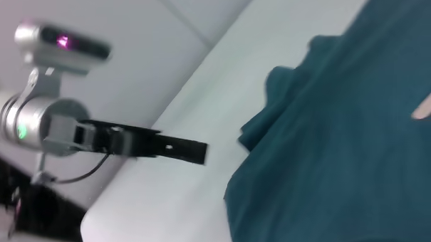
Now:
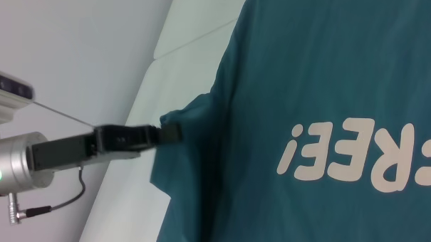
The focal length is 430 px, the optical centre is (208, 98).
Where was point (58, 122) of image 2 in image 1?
[161, 13]
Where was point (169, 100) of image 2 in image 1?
[282, 20]
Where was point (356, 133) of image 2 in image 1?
out of view
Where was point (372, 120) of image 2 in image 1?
out of view
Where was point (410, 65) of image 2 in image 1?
out of view
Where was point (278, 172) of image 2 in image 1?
[413, 115]
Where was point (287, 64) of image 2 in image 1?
out of view
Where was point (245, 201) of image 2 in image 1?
[358, 135]
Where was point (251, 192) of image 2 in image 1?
[368, 128]
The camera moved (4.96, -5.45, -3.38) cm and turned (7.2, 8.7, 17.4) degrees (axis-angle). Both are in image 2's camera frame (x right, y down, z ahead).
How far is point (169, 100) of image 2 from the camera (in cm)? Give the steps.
Same point in image 1: (282, 20)
Lens distortion: small
Without the rotation = (282, 20) rotated by (-7.2, -8.7, -17.4) degrees = (198, 66)
Shift in y = 66 - 100 = -34 px
Pixels from centre = 66 - 98 = -32 px
Depth = (focal length * move down - pixels from centre * move ahead) / shift = (430 * (-5.45) - (-32) * (-3.38)) / (-34) = (-2343.5 - 108.16) / (-34) = -2451.66 / (-34) = 72.1 cm
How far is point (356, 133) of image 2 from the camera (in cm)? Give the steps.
Same point in image 1: out of view, so can't triangulate
Depth ~ 35.5 cm
